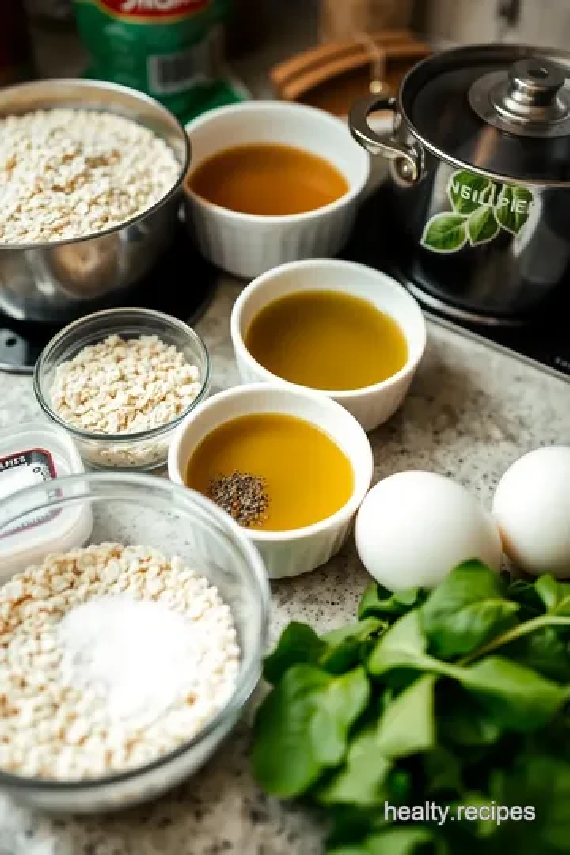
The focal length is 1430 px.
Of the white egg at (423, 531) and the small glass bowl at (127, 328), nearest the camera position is the white egg.
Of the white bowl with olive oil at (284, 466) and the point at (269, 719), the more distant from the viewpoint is the white bowl with olive oil at (284, 466).
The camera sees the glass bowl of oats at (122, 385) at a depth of 63.4 centimeters.
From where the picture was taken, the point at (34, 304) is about 65.4 centimeters away.
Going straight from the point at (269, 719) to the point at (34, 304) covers 23.4 centimeters.
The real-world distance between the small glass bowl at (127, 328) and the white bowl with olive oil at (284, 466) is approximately 10.8 centimeters.
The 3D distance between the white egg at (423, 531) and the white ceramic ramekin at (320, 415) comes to 8.5 centimeters.
